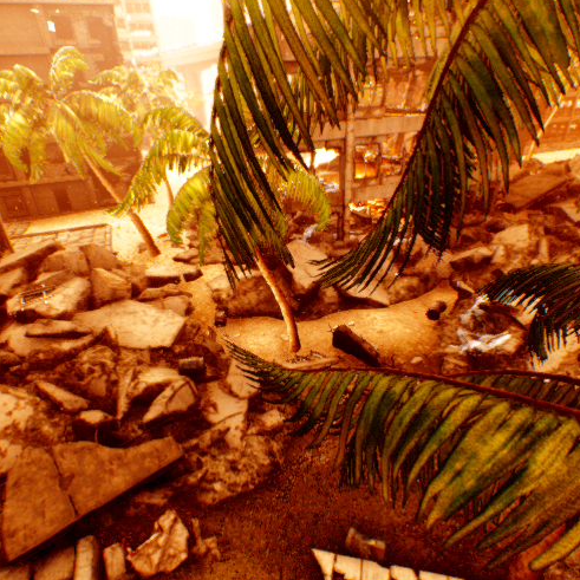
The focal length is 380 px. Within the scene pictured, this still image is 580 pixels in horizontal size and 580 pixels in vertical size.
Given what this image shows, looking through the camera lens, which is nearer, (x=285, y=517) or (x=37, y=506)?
(x=37, y=506)

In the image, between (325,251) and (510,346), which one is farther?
(325,251)

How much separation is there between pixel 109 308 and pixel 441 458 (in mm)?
15360

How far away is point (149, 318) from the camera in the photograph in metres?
15.3

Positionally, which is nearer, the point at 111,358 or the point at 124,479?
the point at 124,479

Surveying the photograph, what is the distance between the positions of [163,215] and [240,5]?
110 feet

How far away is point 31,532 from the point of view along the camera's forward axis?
7384 mm

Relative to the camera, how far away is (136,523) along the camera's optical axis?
8.26 metres

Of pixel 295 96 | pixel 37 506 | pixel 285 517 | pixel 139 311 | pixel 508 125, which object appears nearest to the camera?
pixel 508 125

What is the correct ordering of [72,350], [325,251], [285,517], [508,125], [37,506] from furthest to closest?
[325,251] → [72,350] → [285,517] → [37,506] → [508,125]

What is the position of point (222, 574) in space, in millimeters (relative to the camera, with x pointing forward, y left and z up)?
(7368, 1372, -5777)

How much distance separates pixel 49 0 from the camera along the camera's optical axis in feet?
93.7

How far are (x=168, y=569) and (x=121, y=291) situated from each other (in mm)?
11167

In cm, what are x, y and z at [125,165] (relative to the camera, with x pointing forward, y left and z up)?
(3727, 1613, 1206)

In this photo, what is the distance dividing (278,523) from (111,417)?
16.5 ft

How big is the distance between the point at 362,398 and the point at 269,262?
892cm

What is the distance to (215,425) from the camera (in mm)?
10795

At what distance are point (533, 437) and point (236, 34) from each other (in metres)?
2.37

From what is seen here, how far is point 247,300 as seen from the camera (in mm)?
17113

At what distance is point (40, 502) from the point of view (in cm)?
776

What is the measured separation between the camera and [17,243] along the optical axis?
25867mm

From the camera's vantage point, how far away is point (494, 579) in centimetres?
755

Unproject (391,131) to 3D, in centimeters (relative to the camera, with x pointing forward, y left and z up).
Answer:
(1827, -475, 741)
